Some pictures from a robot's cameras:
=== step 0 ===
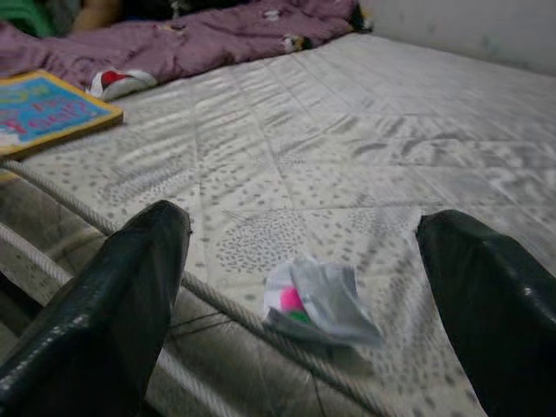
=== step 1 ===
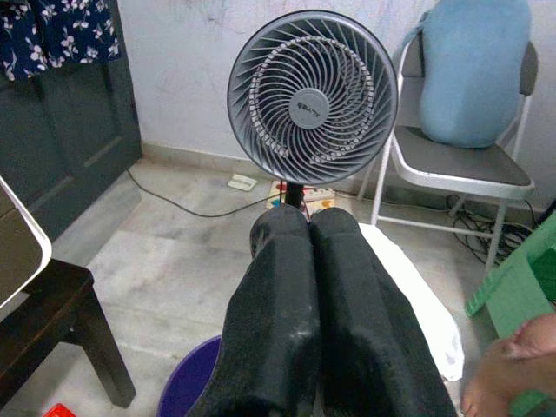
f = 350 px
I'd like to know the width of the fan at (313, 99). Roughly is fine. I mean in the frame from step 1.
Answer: 25 centimeters
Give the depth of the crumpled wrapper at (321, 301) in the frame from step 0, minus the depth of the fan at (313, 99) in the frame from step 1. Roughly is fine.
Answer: -28 centimeters
